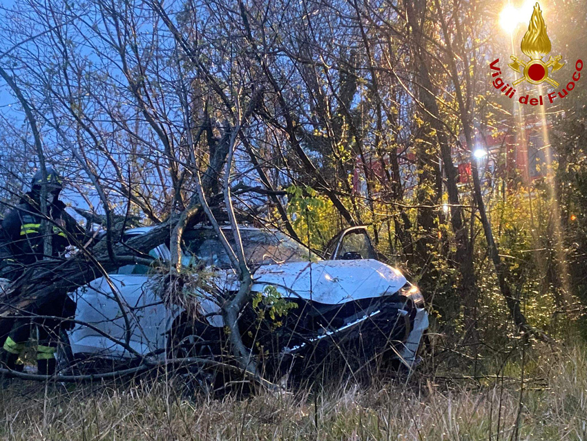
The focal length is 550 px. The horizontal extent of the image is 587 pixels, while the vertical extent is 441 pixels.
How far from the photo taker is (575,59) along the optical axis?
724cm

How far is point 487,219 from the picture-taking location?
7.91 metres

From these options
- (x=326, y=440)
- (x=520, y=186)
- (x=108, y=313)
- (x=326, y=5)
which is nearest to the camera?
(x=326, y=440)

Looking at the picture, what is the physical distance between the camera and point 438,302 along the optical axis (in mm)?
7297

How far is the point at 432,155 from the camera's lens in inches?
321

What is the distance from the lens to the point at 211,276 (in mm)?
4434

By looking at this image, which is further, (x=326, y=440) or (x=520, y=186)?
(x=520, y=186)

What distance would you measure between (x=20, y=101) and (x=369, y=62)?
4.72m

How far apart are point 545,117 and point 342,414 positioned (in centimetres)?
641

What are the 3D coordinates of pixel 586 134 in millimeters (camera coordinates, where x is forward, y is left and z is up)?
(7055, -3759, 1103)

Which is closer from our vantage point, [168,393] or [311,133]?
[168,393]

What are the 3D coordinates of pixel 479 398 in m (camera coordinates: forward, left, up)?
(3.89, -1.32, -1.26)

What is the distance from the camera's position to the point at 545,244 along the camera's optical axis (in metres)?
7.60

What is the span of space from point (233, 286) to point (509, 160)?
5882mm

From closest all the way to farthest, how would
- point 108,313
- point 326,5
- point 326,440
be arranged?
point 326,440
point 108,313
point 326,5

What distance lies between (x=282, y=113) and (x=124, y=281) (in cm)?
281

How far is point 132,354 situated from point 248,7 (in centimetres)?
445

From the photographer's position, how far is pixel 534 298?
695 cm

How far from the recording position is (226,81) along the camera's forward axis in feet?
20.0

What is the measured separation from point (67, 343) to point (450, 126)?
223 inches

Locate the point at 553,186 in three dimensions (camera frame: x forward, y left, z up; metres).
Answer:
(7.72, -3.65, 0.48)

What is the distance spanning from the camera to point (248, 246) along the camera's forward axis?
234 inches

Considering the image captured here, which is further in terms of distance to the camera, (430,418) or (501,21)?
(501,21)
